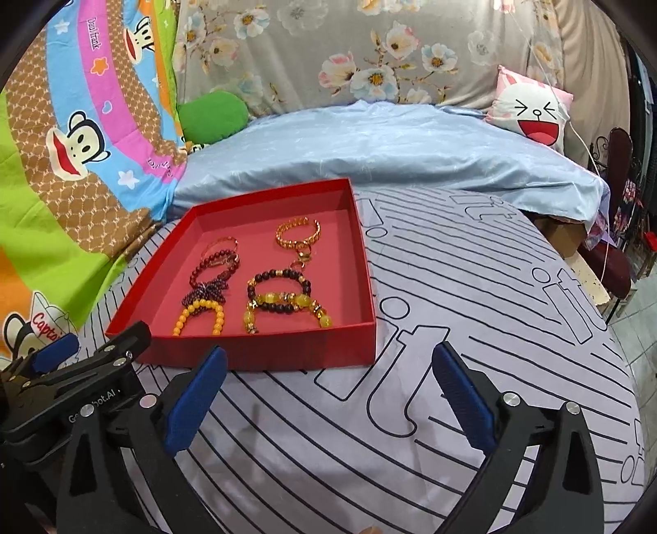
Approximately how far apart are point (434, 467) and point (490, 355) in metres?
0.095

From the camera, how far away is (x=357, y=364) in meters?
0.178

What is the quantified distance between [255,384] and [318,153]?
1.494ft

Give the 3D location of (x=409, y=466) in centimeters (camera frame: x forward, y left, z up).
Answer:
(11.8, -4.8, -11.6)

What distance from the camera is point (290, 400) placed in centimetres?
16.3

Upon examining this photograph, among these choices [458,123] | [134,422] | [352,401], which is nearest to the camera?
[134,422]

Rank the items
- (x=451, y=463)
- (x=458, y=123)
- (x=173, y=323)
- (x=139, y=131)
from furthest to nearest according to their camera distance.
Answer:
(x=458, y=123), (x=139, y=131), (x=173, y=323), (x=451, y=463)

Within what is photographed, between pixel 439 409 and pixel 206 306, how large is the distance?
22.2 centimetres

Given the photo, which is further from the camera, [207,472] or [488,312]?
[488,312]

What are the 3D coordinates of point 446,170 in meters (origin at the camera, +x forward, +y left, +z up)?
(0.429, -0.227, 0.207)

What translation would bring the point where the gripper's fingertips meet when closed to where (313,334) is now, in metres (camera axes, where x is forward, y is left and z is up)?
(0.016, 0.010, 0.003)

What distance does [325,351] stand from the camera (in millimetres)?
159

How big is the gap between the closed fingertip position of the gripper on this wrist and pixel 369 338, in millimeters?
30

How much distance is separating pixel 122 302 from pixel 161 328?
0.052 metres

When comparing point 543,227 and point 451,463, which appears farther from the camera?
point 543,227

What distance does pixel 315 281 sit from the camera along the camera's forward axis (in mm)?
249

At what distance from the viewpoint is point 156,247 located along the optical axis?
370 millimetres

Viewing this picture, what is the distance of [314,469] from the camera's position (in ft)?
0.410

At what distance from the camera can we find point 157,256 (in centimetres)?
25.5

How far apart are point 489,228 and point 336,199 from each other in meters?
0.210

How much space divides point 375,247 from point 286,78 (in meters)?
1.093

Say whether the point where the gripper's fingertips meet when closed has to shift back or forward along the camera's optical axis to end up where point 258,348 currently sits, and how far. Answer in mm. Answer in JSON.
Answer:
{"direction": "forward", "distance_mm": 26}

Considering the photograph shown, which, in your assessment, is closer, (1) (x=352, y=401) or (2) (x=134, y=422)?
(2) (x=134, y=422)

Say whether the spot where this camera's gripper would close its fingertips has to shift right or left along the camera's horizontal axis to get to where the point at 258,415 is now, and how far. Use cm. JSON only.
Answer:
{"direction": "left", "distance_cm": 5.1}

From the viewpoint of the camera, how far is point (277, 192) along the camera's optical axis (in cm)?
32.8

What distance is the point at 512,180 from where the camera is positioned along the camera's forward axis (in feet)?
1.346

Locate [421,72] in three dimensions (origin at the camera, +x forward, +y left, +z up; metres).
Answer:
(0.822, -0.413, 0.927)
